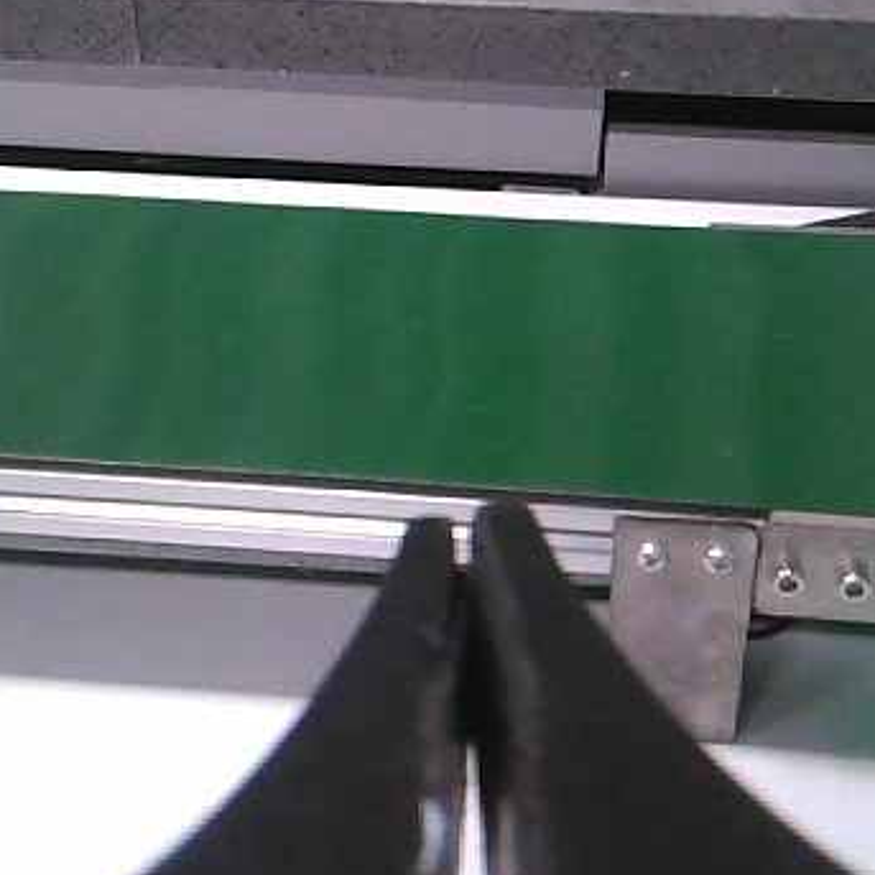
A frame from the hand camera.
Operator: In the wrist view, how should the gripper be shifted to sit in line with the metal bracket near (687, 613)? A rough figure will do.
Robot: Translate 51 mm right and 115 mm down.
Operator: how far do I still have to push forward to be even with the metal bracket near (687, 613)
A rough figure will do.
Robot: About 158 mm.
